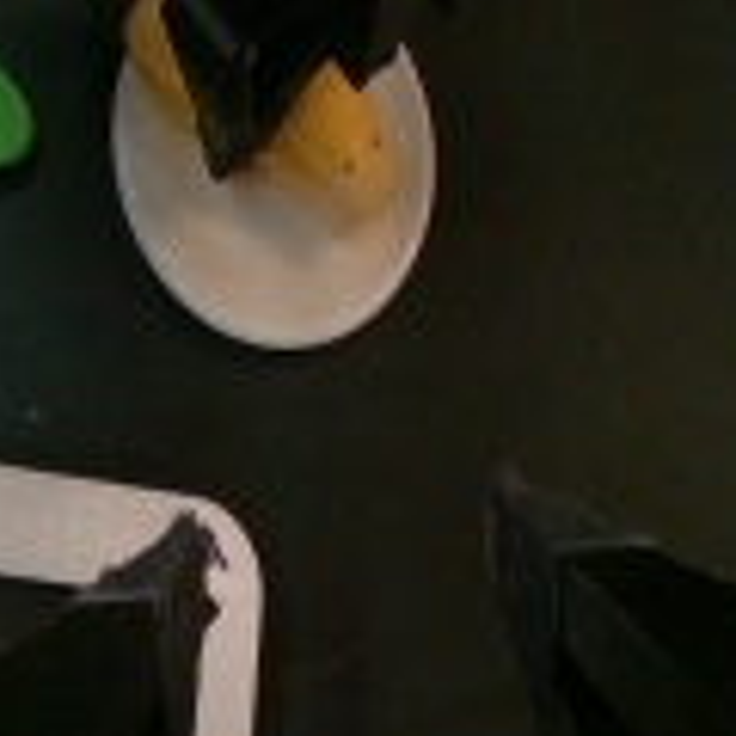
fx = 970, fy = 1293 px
- depth at the spot at (15, 27): 34 cm
- the spot at (481, 352) z-depth: 35 cm
- sensor-to-spot at (518, 291) distance: 36 cm
- the spot at (107, 463) distance from lens: 32 cm
- depth of the spot at (113, 383): 32 cm
- range to the spot at (33, 52): 34 cm
- spatial distance the spot at (530, 444) to the spot at (107, 463): 15 cm
- the spot at (530, 444) distance from viewpoint: 35 cm
